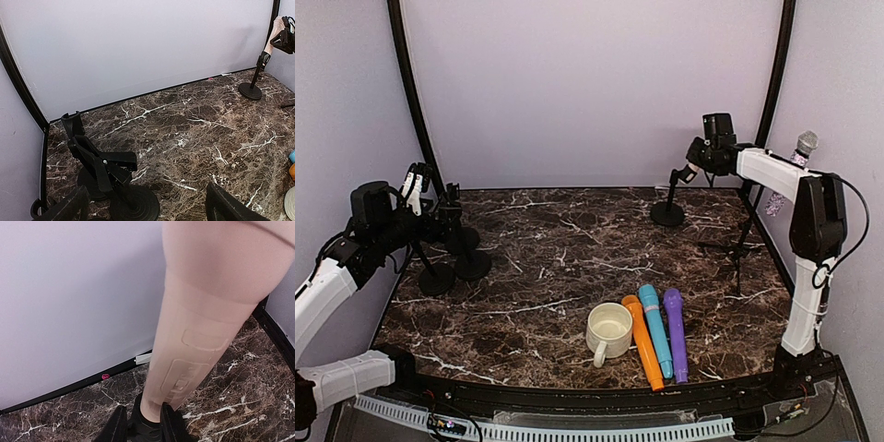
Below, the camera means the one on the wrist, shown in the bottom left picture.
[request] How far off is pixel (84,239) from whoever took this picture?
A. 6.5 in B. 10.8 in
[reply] A.
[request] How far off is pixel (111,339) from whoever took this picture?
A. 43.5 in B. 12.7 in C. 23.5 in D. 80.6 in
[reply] B.
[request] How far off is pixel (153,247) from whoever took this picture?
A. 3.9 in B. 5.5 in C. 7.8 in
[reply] C.
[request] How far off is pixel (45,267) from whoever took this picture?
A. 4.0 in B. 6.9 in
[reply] B.
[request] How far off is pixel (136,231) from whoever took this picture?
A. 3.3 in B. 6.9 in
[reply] B.
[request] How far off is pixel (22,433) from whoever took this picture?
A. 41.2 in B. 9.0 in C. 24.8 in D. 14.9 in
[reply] D.
